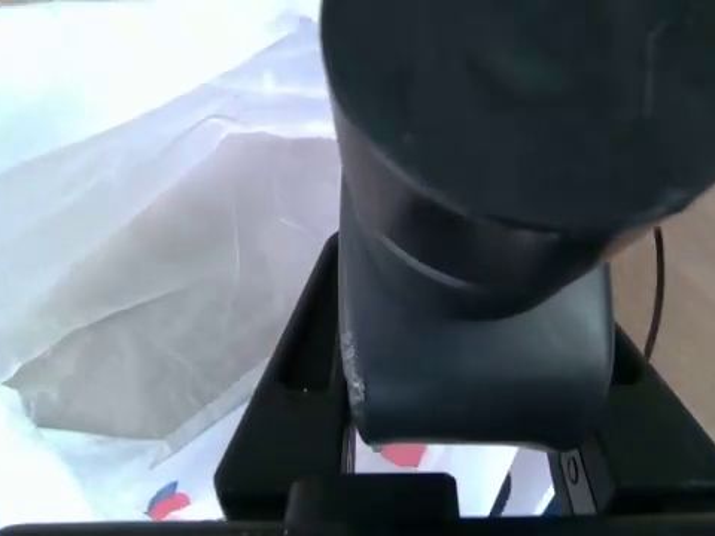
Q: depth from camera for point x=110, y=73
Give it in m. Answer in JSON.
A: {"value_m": 0.207}
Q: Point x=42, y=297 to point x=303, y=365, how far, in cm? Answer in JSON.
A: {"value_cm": 22.7}
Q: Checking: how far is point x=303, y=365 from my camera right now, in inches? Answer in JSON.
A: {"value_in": 3.5}
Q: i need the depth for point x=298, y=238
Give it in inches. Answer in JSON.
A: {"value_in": 11.8}
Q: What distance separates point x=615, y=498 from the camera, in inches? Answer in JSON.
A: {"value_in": 2.7}
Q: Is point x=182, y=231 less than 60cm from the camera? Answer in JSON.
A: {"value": true}
